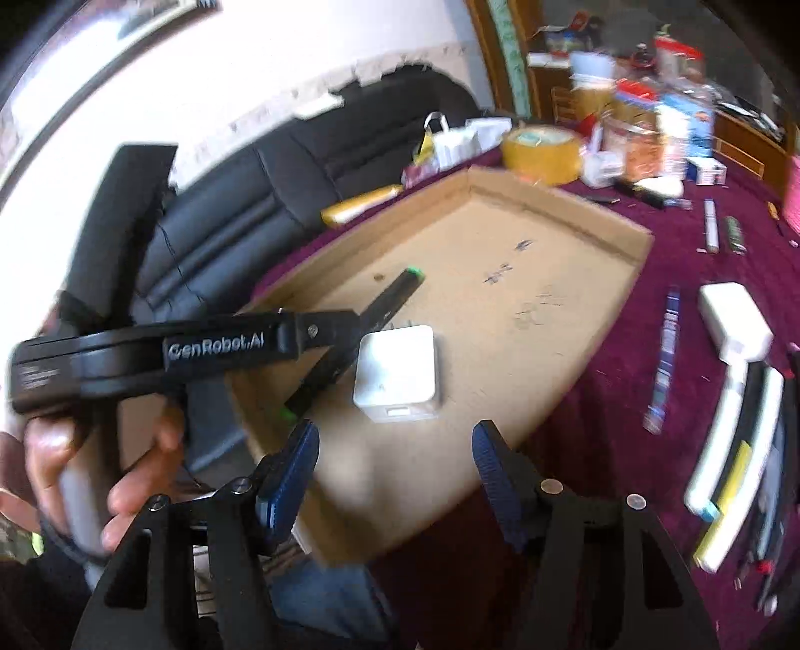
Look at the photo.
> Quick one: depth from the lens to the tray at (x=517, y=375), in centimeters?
17.2 centimeters
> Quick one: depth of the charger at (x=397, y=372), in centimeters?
16.6 centimeters
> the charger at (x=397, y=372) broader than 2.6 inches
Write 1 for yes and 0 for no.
0
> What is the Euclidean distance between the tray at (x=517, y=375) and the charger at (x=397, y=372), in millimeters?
72 millimeters
